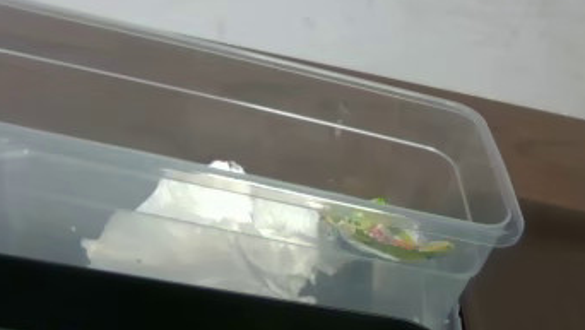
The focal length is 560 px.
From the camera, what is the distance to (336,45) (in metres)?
0.596

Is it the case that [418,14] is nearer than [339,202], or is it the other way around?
[339,202]

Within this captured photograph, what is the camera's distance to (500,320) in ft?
1.086

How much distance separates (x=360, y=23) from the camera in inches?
22.94

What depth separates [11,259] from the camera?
0.828ft

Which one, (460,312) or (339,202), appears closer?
(339,202)

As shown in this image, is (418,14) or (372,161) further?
(418,14)

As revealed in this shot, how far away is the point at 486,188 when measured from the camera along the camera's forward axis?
279 mm

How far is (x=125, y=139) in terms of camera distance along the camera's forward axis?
1.241 ft

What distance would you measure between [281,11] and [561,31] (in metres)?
0.298

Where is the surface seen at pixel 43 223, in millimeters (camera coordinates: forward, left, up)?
(262, 112, -27)

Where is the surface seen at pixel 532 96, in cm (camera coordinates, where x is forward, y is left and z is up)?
(61.4, -27.4, 7.8)

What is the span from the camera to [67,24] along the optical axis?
33.9 cm

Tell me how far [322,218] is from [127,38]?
0.177 meters

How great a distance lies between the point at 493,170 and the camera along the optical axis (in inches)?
11.01

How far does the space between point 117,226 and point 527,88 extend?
505mm

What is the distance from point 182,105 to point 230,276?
13.5cm

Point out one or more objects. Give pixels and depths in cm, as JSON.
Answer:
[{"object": "crumpled white napkin", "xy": [197, 233], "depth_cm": 25.6}, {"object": "little yellow-green wrapper", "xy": [387, 233], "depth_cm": 24.0}]
